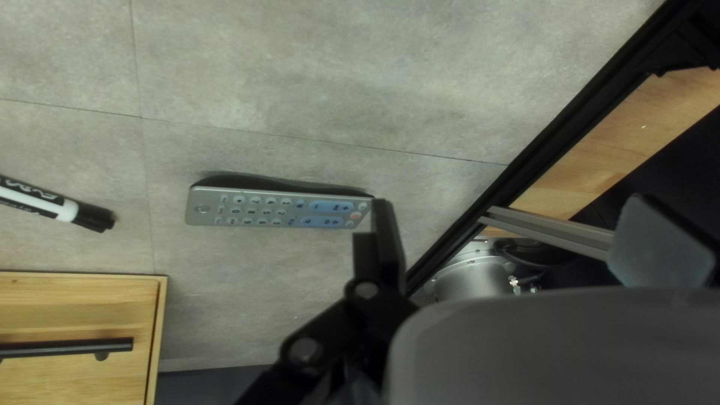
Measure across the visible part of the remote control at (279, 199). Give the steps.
Physical span ≈ 3.9 cm
Opposite edges: (278, 227), (280, 181)
Apparent span = sqrt((280 - 278)^2 + (227 - 181)^2) = 46 px
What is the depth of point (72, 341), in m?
0.34
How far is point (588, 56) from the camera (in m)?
0.28
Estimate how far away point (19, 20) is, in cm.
20.0
